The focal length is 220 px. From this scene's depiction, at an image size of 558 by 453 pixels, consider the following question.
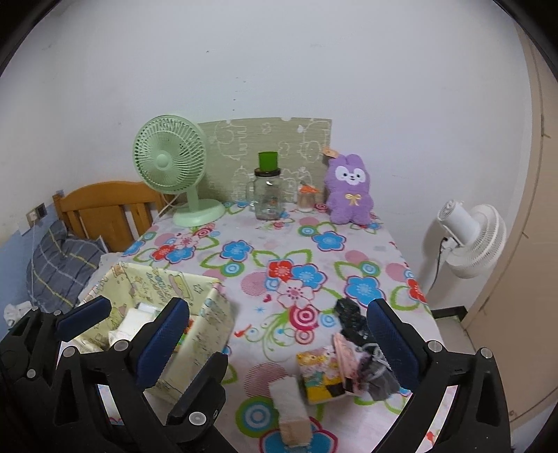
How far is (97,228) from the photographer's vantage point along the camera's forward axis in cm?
81.8

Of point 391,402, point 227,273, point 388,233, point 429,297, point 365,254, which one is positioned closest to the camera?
point 391,402

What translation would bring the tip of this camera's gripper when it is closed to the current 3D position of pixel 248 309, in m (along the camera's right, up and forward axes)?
(-0.048, -0.079, 0.208)

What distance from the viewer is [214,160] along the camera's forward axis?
2.181 feet

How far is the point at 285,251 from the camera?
0.475m

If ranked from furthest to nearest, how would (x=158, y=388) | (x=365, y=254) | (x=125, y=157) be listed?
1. (x=125, y=157)
2. (x=365, y=254)
3. (x=158, y=388)

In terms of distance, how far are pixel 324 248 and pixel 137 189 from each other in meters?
0.719

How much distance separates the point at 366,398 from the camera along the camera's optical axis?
0.643 ft

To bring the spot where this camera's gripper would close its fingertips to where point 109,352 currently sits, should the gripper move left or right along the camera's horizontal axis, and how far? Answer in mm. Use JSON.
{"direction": "left", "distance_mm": 67}

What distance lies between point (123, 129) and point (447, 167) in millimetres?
1235

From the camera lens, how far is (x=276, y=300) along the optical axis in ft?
1.157

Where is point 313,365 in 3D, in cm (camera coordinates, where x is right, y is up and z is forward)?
(4.4, -15.3, 22.6)

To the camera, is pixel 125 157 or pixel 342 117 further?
pixel 125 157

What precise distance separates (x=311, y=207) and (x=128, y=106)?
78.4cm

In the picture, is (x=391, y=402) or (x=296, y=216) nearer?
(x=391, y=402)

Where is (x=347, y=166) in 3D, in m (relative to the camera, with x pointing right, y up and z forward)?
(0.204, 0.210, 0.579)

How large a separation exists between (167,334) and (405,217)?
825 mm

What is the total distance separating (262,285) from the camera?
1.264 ft

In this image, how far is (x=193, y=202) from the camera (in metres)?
0.614

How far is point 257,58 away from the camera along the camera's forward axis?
1.552 ft

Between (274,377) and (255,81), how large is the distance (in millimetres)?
713

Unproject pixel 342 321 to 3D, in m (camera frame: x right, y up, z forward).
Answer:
(0.097, -0.124, 0.294)

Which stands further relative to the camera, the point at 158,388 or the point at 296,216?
the point at 296,216

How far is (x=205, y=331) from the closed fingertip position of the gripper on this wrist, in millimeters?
130

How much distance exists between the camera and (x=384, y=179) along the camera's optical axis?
0.642 meters

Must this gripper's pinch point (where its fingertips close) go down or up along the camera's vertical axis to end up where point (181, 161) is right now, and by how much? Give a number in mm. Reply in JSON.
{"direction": "up", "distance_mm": 219}

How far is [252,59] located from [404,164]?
1.951 ft
